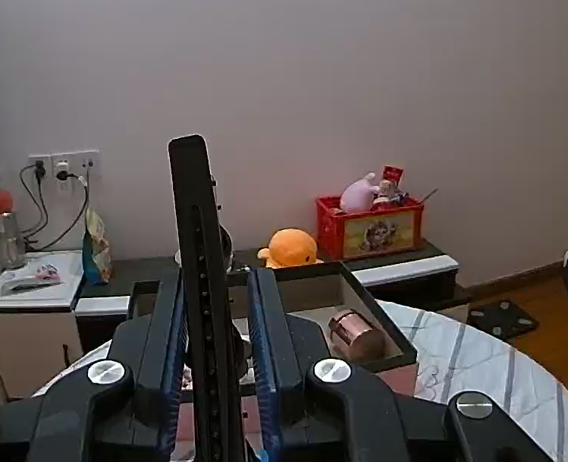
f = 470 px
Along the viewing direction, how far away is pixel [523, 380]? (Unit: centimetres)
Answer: 43.1
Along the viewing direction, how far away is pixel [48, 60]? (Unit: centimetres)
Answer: 128.5
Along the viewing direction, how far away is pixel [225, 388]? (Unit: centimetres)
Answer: 9.7
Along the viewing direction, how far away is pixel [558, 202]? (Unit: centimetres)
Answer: 196.7
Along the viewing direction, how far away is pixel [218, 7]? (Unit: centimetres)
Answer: 136.4
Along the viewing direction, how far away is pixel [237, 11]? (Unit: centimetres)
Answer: 138.3
